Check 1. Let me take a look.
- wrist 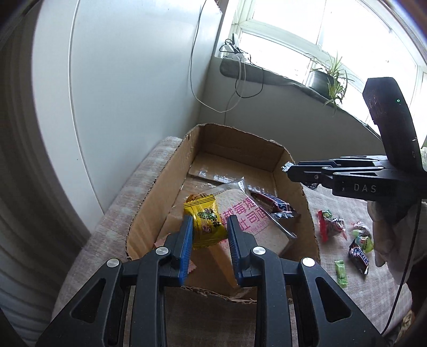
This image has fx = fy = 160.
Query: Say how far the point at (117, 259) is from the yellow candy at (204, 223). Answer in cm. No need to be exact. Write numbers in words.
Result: Seven centimetres
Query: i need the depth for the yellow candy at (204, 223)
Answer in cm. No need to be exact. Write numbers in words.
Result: Twelve centimetres
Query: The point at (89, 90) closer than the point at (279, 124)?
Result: Yes
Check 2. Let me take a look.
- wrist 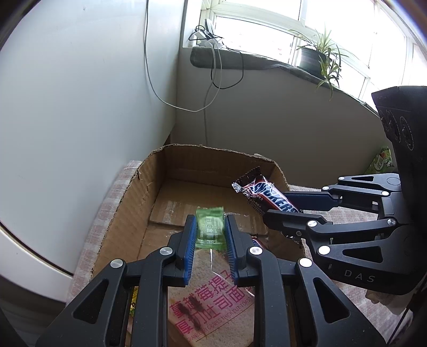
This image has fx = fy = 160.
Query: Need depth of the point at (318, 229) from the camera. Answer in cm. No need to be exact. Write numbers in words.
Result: Nine centimetres
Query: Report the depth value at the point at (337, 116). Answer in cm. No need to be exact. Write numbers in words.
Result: Fifty-two centimetres
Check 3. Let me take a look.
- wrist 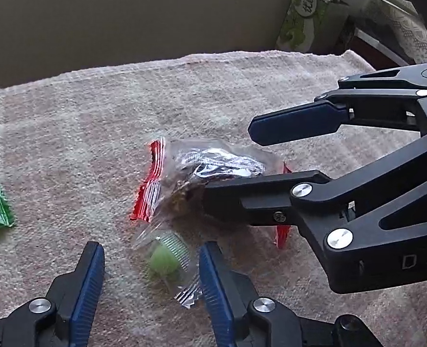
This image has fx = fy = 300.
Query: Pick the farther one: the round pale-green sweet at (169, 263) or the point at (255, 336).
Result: The round pale-green sweet at (169, 263)
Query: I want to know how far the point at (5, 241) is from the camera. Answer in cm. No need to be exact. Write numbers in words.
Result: Eleven centimetres
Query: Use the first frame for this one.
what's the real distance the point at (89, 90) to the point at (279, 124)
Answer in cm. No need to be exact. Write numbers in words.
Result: Seventy centimetres
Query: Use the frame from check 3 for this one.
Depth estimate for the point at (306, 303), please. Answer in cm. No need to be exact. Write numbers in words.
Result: Fourteen centimetres
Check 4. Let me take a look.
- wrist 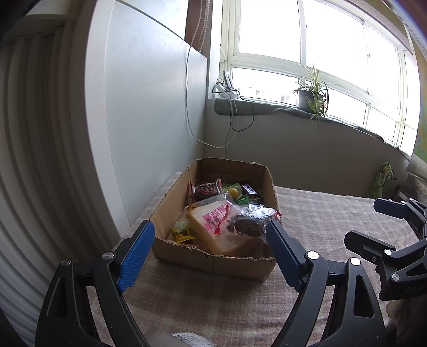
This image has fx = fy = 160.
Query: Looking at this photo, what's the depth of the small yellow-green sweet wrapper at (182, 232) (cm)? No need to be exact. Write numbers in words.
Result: Twenty-four centimetres
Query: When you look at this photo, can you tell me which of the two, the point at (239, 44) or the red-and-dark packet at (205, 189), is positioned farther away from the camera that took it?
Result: The point at (239, 44)
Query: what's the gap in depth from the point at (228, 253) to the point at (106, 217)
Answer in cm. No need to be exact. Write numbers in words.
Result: Three centimetres
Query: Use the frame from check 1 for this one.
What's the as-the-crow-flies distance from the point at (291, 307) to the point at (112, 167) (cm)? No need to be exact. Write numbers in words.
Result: Twenty-nine centimetres
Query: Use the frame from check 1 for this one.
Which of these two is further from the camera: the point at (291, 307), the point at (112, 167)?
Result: The point at (112, 167)
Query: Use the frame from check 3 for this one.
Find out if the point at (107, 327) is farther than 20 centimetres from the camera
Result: No
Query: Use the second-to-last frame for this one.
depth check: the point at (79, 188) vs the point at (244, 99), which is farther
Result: The point at (244, 99)
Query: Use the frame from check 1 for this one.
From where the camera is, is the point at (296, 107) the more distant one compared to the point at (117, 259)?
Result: Yes
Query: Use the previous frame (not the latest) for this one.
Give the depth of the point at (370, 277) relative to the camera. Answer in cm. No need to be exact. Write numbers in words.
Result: Seven centimetres
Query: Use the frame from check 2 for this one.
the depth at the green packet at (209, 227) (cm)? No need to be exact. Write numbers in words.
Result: Twelve centimetres
